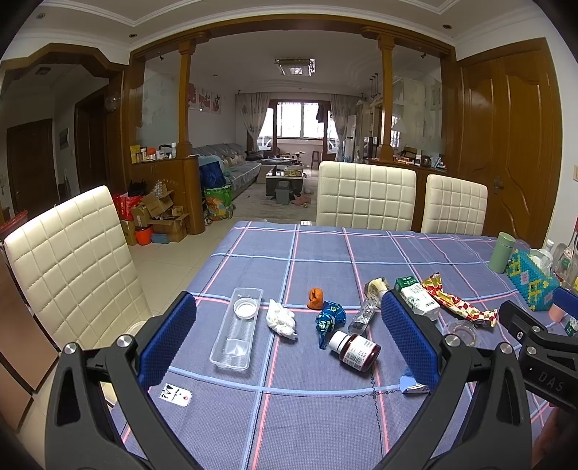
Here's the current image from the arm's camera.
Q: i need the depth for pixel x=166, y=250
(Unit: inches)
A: 81.9
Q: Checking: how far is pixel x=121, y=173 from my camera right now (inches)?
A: 81.7
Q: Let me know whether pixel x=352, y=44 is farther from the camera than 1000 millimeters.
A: Yes.
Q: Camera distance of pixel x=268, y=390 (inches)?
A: 9.6
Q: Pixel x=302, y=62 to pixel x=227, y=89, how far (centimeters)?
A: 232.5
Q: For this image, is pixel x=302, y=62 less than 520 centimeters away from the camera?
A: Yes.
